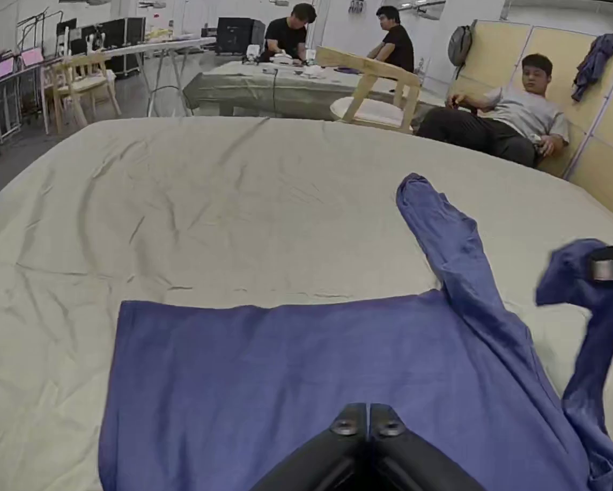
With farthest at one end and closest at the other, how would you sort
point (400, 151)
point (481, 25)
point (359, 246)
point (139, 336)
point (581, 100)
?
point (481, 25) → point (581, 100) → point (400, 151) → point (359, 246) → point (139, 336)

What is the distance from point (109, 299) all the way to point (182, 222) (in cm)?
15.8

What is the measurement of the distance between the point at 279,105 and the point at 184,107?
0.588 metres

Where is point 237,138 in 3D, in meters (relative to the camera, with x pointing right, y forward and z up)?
(-0.176, 0.717, 0.259)

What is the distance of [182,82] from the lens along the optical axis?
1576mm

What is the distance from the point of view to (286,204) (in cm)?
49.1

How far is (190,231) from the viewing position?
41.5 cm

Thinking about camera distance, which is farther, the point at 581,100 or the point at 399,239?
the point at 581,100

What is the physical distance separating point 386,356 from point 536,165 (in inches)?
56.73

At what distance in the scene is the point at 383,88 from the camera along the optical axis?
178.3cm

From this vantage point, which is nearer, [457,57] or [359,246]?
[359,246]

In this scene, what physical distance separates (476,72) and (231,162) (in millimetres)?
2861

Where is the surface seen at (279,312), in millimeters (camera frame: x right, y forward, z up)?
(-30, 318, -70)

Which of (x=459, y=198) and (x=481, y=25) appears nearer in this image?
(x=459, y=198)

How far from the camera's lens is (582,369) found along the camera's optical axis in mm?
204

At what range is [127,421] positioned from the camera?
0.209 m

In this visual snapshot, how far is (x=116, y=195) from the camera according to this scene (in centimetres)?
47.6

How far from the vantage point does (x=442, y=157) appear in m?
0.808

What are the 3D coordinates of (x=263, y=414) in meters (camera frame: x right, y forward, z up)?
(-0.041, 0.230, -0.139)

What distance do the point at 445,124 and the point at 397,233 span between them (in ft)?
3.922

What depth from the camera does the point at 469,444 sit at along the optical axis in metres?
0.204

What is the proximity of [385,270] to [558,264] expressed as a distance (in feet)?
0.700

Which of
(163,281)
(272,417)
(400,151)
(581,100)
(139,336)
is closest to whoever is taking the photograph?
(272,417)
